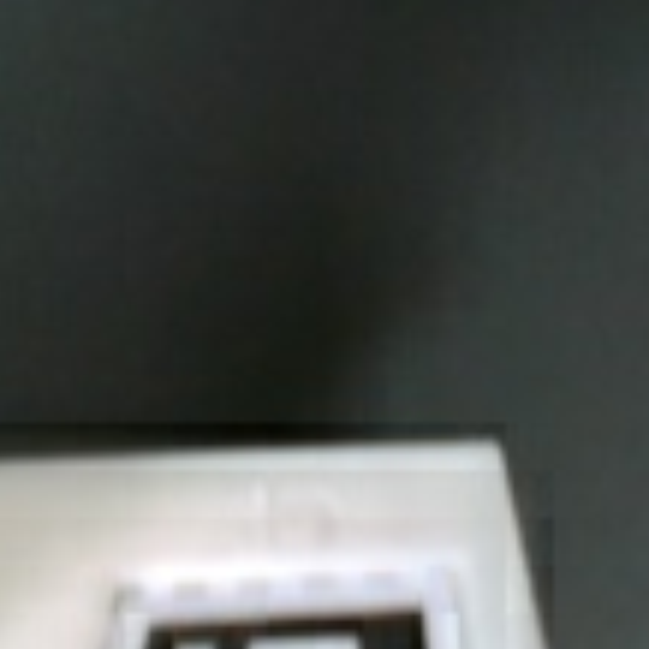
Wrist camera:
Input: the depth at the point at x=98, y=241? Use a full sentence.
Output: The z-distance from the camera to the point at x=98, y=241 is 10.9 cm.
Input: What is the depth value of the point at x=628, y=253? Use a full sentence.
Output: The camera is separated from the point at x=628, y=253 by 11.3 cm.
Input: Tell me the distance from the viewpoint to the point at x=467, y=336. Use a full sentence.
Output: The camera is separated from the point at x=467, y=336 by 11.3 cm.
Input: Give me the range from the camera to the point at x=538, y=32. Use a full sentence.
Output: The z-distance from the camera to the point at x=538, y=32 is 10.8 cm.
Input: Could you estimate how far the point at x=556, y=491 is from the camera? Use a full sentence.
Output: The range from the camera to the point at x=556, y=491 is 11.7 cm.
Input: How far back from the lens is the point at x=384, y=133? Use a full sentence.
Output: The depth at the point at x=384, y=133 is 10.9 cm.
